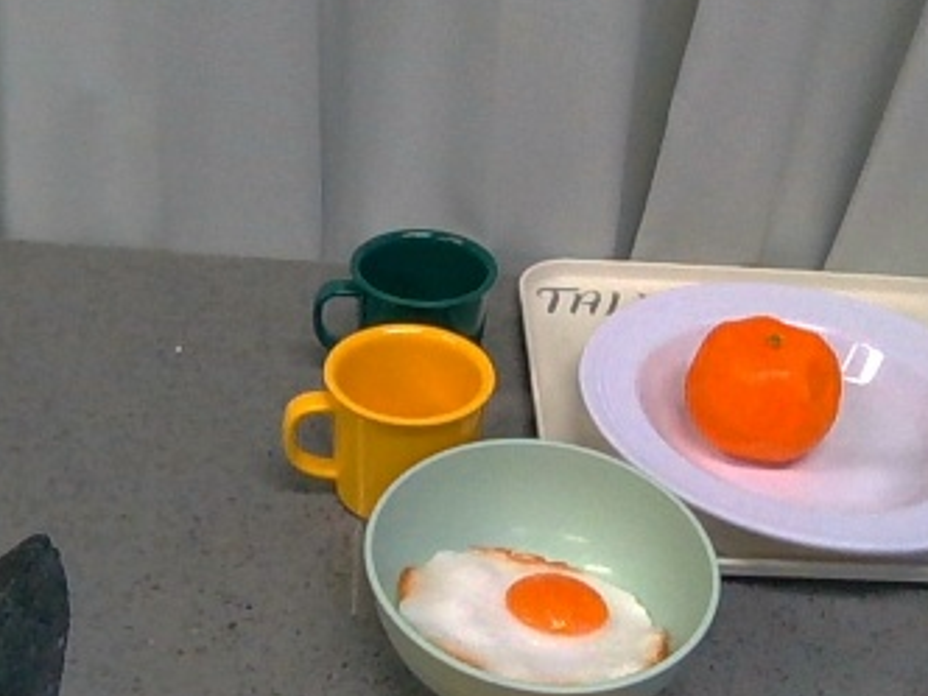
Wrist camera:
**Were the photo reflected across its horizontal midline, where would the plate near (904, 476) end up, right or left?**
right

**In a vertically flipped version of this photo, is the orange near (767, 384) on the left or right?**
right

